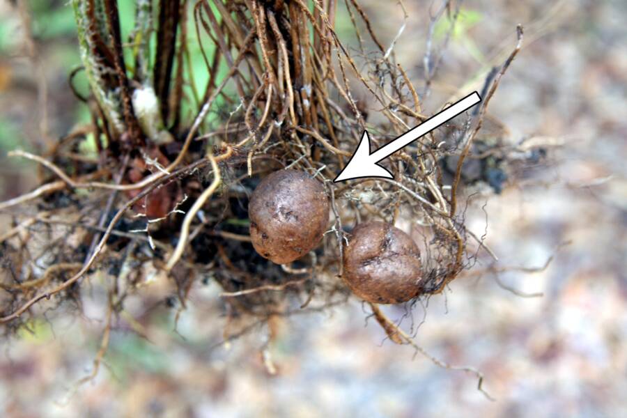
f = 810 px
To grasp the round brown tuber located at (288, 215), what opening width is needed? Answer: 0.7 inches
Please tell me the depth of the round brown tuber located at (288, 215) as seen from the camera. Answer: 6.7 inches
